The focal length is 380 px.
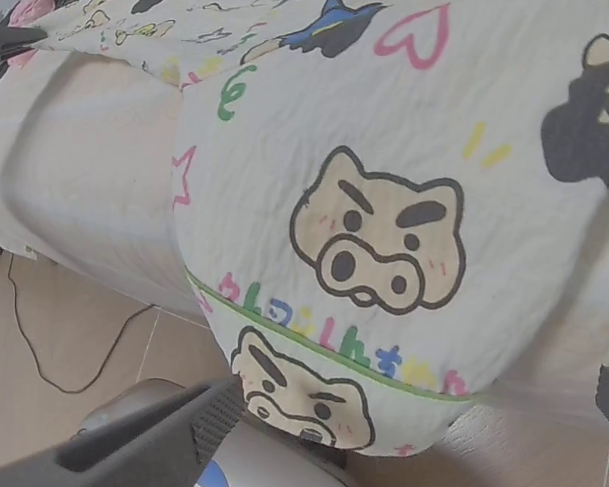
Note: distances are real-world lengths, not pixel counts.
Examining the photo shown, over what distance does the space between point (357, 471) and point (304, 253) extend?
1.559 feet

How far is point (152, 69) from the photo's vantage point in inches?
8.33

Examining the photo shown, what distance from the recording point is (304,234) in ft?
0.35

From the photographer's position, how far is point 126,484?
61 mm

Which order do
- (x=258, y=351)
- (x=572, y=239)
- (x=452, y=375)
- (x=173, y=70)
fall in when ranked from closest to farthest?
(x=572, y=239) < (x=452, y=375) < (x=258, y=351) < (x=173, y=70)

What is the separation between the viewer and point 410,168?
8.9cm

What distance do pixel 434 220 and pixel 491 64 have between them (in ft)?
0.14

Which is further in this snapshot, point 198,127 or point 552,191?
point 198,127

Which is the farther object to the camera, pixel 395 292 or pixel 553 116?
pixel 395 292

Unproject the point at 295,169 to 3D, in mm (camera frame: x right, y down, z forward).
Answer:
(-3, -21, 108)

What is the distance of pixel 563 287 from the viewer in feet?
0.23

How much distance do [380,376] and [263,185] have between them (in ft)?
0.21

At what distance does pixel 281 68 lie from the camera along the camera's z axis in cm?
11.8

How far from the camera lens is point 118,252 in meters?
0.22

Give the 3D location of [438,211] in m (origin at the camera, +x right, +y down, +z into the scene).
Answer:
(0.031, -0.007, 0.085)

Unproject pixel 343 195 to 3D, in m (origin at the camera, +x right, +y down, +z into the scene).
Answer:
(0.010, -0.013, 0.100)

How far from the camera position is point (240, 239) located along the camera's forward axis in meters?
0.12

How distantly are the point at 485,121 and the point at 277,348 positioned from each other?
8.6cm

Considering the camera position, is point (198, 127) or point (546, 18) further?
point (198, 127)

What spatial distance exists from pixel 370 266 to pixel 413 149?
0.03 m

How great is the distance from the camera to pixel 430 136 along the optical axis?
0.280 ft

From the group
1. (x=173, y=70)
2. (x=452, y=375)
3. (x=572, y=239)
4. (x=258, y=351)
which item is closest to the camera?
(x=572, y=239)

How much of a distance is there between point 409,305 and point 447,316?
1.0cm
